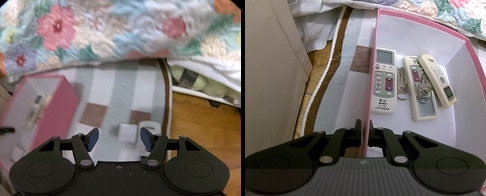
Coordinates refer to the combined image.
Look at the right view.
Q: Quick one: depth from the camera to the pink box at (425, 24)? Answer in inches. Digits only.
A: 7.7
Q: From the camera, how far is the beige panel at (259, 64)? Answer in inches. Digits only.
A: 4.0
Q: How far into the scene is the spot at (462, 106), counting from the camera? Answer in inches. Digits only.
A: 8.3
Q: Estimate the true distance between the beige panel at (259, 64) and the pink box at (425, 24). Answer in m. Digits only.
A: 0.268
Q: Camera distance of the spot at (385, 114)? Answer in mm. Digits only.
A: 214
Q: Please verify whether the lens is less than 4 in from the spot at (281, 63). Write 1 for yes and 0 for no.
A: 0
